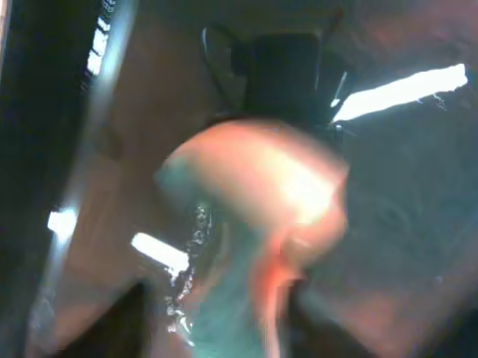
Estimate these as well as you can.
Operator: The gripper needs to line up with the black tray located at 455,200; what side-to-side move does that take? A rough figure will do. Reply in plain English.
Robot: The left/right gap between the gripper fingers and the black tray located at 455,200 measures 3 in right.
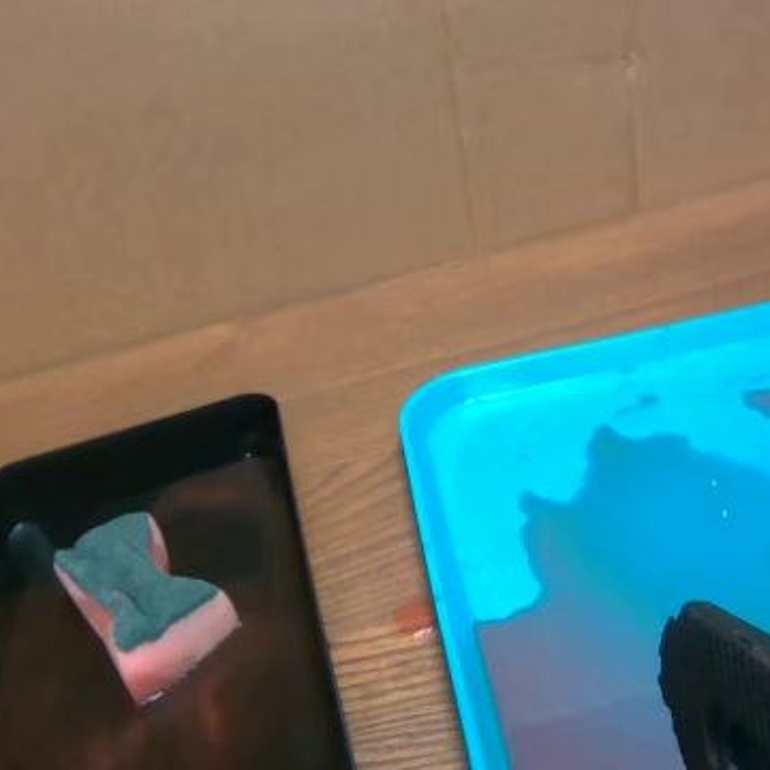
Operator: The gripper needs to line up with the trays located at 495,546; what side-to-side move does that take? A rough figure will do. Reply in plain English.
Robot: The left/right gap between the gripper fingers and the trays located at 495,546 measures 3 in right.
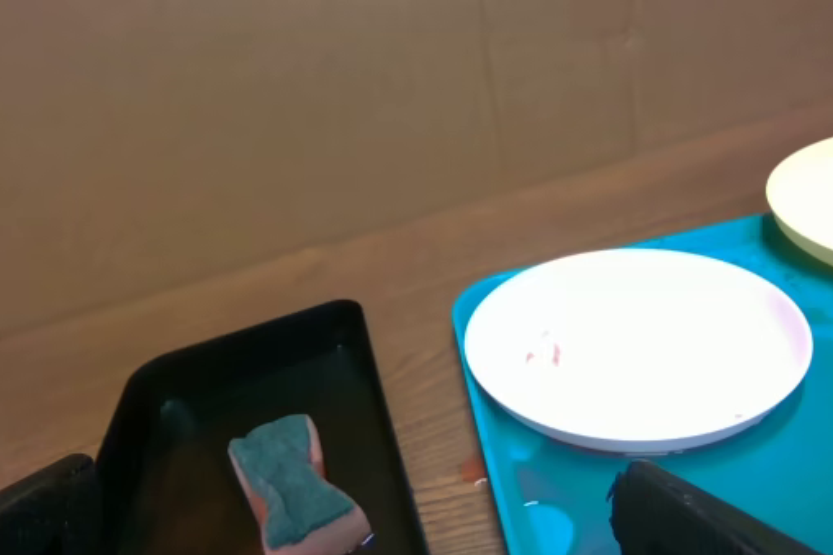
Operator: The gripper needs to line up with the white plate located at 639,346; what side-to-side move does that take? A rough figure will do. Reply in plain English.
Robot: The left/right gap between the gripper fingers and the white plate located at 639,346 measures 7 in right.
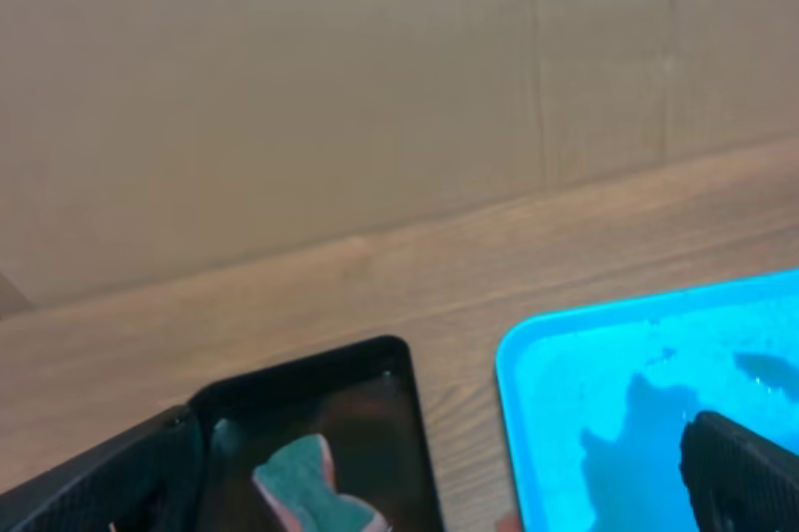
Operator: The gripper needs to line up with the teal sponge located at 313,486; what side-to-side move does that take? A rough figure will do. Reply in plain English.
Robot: The left/right gap between the gripper fingers and the teal sponge located at 313,486 measures 3 in left.
